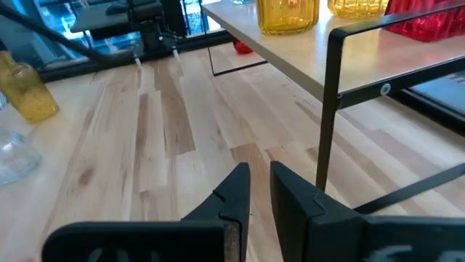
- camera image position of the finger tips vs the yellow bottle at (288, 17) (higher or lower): lower
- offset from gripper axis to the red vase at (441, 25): right: 13.7 cm, up: 6.8 cm
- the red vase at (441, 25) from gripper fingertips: 17.7 cm
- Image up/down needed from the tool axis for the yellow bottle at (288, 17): up
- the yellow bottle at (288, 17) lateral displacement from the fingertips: right: 3.8 cm
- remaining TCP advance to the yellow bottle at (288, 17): 15.1 cm
